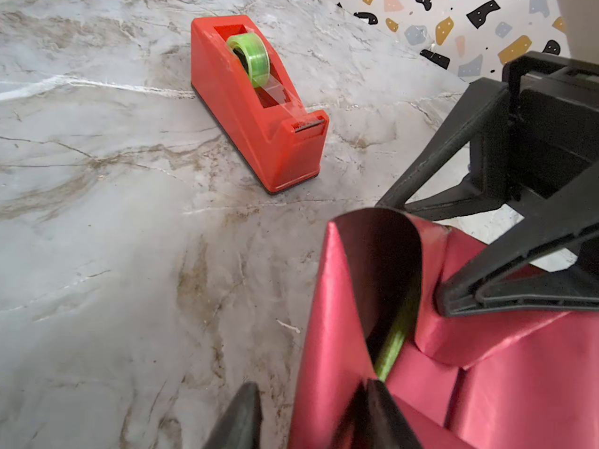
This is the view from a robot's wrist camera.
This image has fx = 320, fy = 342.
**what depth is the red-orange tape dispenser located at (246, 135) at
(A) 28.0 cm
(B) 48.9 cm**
A

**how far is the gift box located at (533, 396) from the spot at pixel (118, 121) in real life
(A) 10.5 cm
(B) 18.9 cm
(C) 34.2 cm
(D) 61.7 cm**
C

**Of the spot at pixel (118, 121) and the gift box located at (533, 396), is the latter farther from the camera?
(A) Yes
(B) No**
B

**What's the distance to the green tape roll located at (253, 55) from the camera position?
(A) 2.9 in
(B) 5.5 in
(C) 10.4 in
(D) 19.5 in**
C

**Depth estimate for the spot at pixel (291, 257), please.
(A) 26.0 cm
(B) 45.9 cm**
A

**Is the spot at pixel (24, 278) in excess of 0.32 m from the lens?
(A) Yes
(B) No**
B

